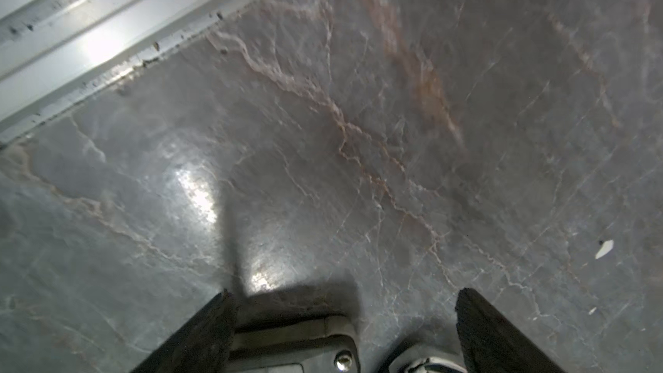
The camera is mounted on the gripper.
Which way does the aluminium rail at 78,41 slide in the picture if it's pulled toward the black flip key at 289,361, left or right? right
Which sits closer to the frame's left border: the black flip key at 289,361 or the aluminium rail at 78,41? the aluminium rail
